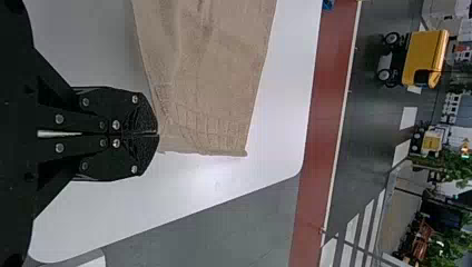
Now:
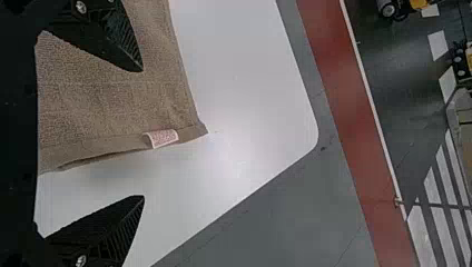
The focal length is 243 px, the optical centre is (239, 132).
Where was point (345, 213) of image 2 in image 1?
[280, 223]
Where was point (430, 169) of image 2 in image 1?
[356, 215]
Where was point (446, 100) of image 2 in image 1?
[394, 165]
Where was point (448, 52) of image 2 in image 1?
[412, 127]
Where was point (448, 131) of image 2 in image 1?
[383, 190]
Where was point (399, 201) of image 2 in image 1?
[323, 230]
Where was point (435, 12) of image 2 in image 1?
[418, 91]
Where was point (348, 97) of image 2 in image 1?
[323, 133]
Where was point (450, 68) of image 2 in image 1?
[408, 140]
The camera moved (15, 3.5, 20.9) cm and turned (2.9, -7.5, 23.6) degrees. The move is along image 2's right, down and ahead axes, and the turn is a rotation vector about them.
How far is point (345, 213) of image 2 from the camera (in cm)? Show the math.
Same point in image 1: (280, 223)
Lens distortion: small
Corrected for the turn = (280, 223) rotated by (-2.9, 7.5, -23.6) degrees = (352, 209)
Parallax in x = 352 - 345 = 7 px, too small to triangulate
Depth ≈ 197.8 cm
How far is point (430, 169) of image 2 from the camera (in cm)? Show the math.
Same point in image 1: (356, 215)
Lens distortion: small
Corrected for the turn = (356, 215) rotated by (-2.9, 7.5, -23.6) degrees = (429, 170)
Parallax in x = 429 - 430 = -1 px, too small to triangulate
Depth ≈ 375.9 cm
